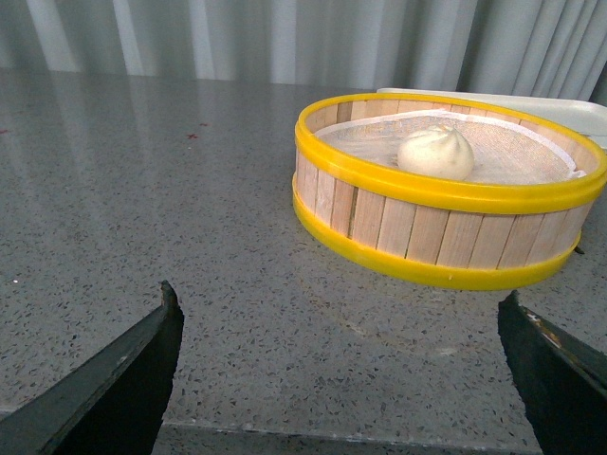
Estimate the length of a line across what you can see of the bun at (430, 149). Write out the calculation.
Physical size ~ 5.6 cm
Edge pixels: (400, 144), (473, 157)
Size in pixels = sqrt((473 - 400)**2 + (157 - 144)**2) = 74 px
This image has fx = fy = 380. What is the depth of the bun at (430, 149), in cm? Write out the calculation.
Distance from the camera = focal length * physical size / size in pixels = 380 * 5.6 / 74 = 28.8 cm
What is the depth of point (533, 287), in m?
0.233
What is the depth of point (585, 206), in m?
0.220
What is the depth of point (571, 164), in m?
0.293
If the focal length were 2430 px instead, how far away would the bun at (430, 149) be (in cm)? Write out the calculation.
Distance from the camera = focal length * physical size / size in pixels = 2430 * 5.6 / 74 = 183.9 cm
